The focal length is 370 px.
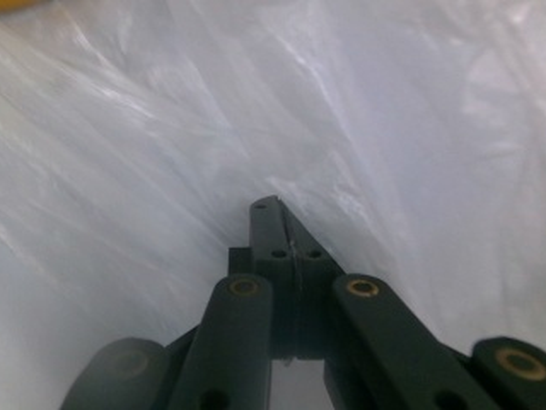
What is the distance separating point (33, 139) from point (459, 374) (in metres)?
0.137

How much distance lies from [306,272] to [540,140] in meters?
0.119

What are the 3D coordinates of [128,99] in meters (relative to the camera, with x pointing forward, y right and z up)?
(0.133, -0.053, 0.039)

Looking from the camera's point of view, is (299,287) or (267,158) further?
(267,158)

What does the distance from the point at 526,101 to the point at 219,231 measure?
125mm

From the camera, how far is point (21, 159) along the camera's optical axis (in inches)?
4.69

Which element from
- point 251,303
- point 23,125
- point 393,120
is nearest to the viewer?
point 251,303

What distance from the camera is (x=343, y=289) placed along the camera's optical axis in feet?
0.238

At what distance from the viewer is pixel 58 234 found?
12.7 centimetres

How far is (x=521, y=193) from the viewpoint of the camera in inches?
5.76

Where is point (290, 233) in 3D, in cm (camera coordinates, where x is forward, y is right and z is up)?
(9.3, 0.4, -0.7)

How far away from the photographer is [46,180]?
0.123 meters

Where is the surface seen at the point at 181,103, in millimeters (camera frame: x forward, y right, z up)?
(139, -35, 39)

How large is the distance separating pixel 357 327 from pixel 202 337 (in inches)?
1.02

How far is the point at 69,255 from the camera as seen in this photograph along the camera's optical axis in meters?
0.129

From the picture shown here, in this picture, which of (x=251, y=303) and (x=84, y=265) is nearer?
(x=251, y=303)

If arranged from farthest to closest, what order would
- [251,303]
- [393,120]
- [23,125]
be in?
[393,120] > [23,125] > [251,303]

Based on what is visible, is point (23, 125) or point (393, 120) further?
point (393, 120)

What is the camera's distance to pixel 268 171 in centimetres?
13.9

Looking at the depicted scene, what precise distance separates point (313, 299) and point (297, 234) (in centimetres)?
1.7

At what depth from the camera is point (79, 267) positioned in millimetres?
131

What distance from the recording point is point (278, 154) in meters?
0.139
